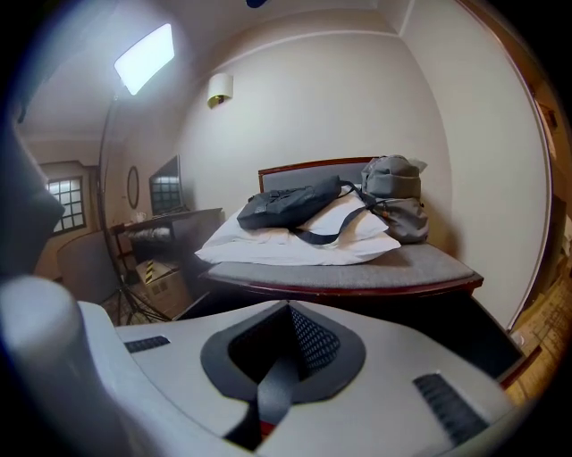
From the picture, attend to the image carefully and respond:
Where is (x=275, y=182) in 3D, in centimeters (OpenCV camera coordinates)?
(-6.9, -31.6, 82.5)

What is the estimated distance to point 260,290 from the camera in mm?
340

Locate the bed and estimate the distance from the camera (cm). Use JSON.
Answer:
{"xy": [357, 271], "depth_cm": 33.4}

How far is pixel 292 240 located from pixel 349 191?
1.033 feet

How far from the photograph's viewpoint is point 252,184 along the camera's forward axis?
0.91 m

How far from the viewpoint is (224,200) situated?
1.01 m

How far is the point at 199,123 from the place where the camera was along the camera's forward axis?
3.062 feet

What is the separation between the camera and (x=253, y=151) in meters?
0.85

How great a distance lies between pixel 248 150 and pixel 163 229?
30.89 inches

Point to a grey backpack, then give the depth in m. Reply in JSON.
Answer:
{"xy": [393, 195], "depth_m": 0.433}

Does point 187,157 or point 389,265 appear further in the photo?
point 187,157

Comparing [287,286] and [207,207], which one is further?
[207,207]

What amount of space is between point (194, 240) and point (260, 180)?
620mm

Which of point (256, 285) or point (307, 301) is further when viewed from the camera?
point (256, 285)

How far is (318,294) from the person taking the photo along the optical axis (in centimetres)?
29.5

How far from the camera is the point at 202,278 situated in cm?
40.8

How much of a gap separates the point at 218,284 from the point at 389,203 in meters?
0.68

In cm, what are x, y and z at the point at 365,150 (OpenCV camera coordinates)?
(47.1, -48.7, 66.2)

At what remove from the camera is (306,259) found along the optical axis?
1.354 feet
